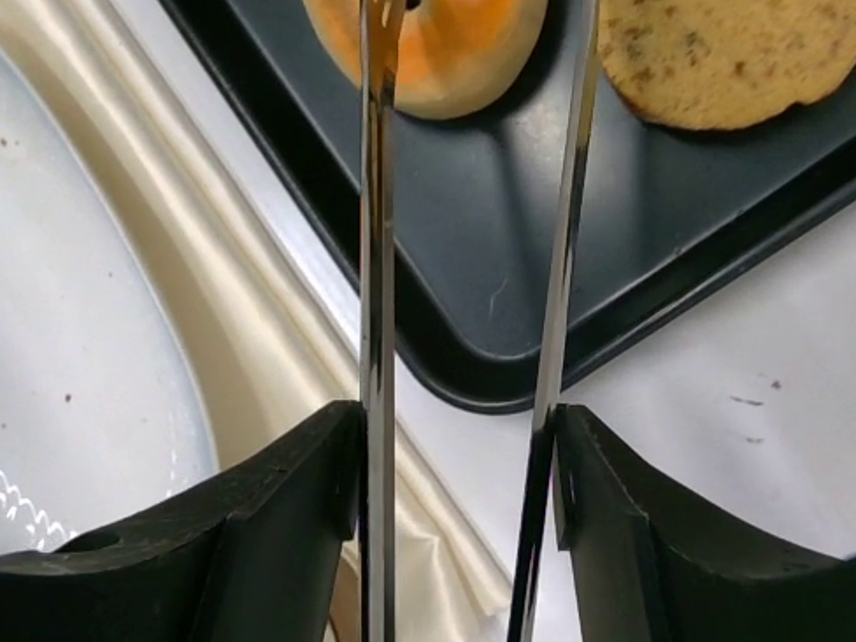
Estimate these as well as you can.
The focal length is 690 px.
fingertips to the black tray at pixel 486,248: 13cm
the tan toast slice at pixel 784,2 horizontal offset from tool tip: right 10cm
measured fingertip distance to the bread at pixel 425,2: 14cm
